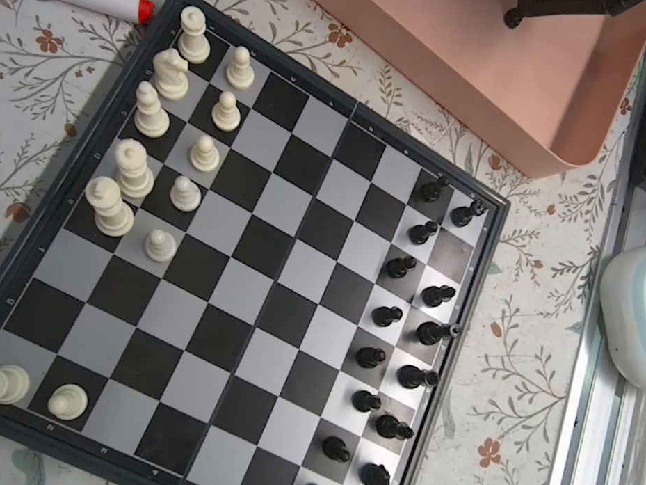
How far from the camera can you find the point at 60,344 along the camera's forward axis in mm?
239

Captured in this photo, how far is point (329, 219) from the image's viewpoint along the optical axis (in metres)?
0.291

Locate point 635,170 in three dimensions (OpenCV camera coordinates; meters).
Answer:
(0.264, -0.055, 0.392)

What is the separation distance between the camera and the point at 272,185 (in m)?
0.286

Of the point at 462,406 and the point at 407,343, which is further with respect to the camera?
the point at 462,406

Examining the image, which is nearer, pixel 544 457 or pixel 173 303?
pixel 173 303

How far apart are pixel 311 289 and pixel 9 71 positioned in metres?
0.206

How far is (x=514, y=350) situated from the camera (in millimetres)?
327

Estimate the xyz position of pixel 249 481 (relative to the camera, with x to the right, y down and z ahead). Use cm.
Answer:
(-3.9, 12.2, 24.4)

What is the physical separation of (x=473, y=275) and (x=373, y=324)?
0.259 feet

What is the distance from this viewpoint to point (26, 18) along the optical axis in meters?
0.294

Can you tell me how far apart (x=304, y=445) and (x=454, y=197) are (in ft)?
0.586

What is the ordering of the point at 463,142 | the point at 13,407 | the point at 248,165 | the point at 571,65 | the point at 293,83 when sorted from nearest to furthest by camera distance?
the point at 13,407
the point at 248,165
the point at 293,83
the point at 463,142
the point at 571,65

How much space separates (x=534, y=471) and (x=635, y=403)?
0.347 feet

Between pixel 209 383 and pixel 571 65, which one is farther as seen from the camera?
pixel 571 65

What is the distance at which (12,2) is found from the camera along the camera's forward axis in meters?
0.294

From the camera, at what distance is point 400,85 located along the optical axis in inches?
13.80

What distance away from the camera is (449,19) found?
371 mm

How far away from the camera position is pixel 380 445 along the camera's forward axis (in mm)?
267

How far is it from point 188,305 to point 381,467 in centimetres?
13.4

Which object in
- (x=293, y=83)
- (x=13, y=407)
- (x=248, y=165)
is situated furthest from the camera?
(x=293, y=83)

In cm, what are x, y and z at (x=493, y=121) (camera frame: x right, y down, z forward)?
(11.9, -7.6, 33.0)

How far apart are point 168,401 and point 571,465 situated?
282 mm
